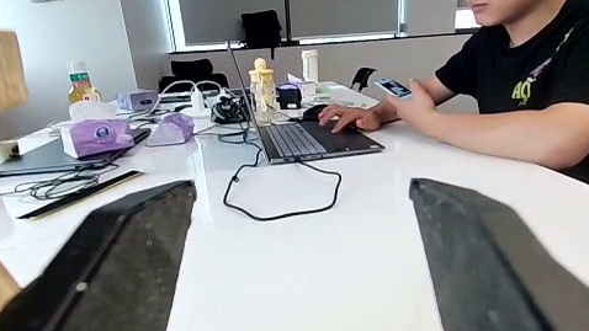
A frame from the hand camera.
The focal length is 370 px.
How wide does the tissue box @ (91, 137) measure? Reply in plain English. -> To grasp the tissue box @ (91, 137), the gripper must open about 2.6 in.
